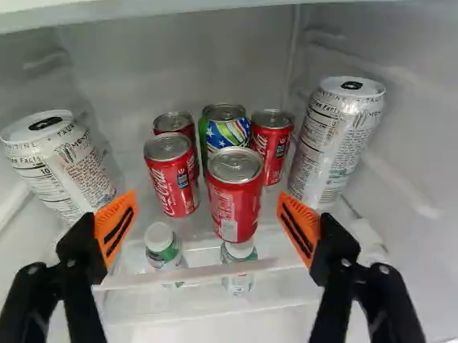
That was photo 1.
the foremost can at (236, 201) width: 51 mm.
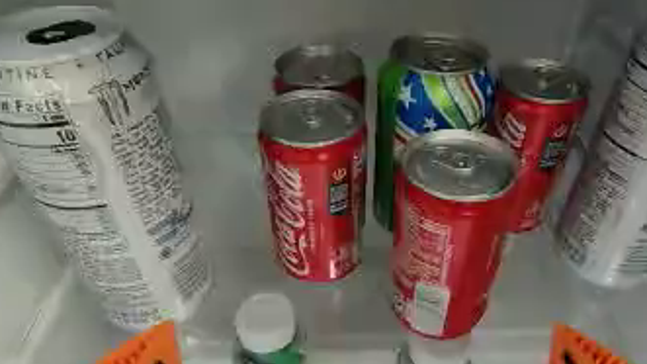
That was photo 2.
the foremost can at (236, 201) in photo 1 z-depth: 181 mm.
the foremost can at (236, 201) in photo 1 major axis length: 112 mm.
